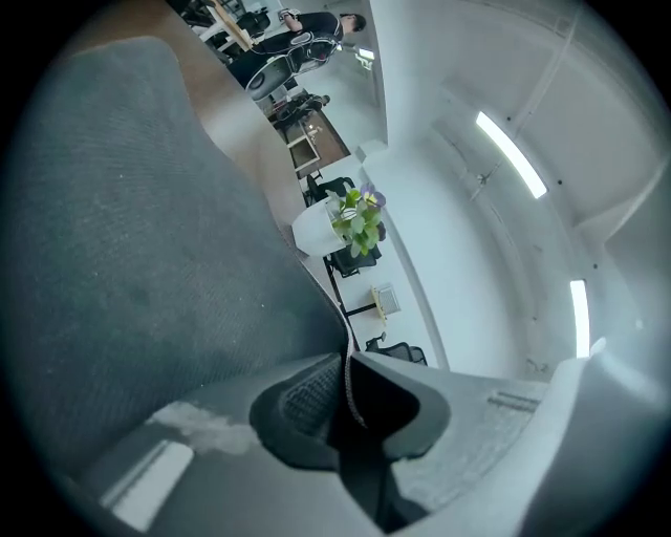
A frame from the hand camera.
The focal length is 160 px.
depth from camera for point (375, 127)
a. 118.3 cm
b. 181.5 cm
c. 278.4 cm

c

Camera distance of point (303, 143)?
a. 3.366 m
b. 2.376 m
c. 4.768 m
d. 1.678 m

a

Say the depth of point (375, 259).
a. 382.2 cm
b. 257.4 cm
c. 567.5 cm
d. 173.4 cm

b

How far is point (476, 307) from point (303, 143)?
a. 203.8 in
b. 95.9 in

a

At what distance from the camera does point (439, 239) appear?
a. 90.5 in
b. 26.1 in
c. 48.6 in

a

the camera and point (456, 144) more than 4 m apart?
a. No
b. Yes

a

